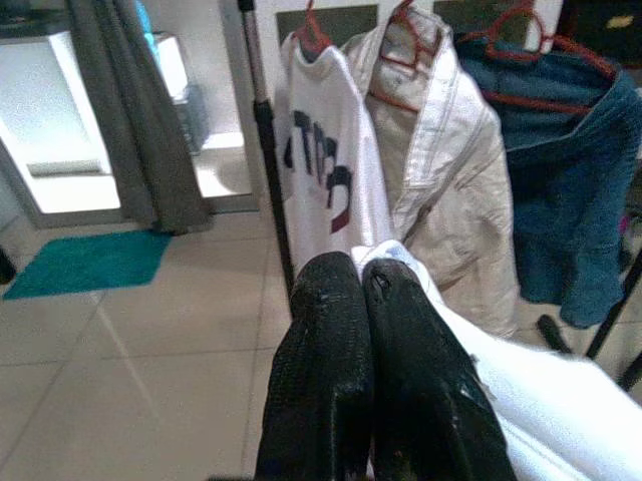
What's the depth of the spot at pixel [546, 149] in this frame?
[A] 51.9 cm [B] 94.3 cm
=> [A]
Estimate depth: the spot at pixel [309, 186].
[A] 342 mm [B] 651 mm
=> [B]
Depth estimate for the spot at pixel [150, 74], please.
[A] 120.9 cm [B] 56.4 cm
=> [A]
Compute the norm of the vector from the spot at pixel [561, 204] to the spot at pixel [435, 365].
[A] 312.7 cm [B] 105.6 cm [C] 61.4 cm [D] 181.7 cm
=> [C]
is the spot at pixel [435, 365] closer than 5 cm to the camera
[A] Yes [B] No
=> [B]
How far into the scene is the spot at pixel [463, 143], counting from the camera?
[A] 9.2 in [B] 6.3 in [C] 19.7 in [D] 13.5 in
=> [C]
